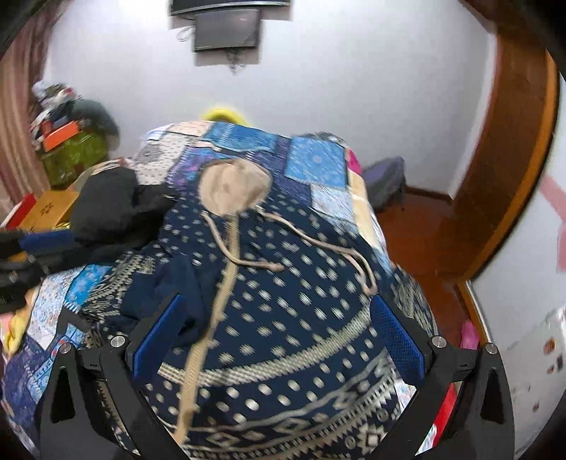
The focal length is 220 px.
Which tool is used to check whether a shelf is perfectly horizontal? A spirit level
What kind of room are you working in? You are in a bedroom, facing a bed.
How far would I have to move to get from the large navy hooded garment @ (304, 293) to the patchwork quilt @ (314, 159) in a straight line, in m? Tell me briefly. That's roughly 0.522 m.
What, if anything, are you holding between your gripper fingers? Nothing clearly held
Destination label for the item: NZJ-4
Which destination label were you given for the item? NZJ-4
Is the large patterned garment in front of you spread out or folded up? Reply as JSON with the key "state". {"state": "spread out"}
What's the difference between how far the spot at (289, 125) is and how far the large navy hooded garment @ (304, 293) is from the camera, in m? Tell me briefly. 1.075 m.
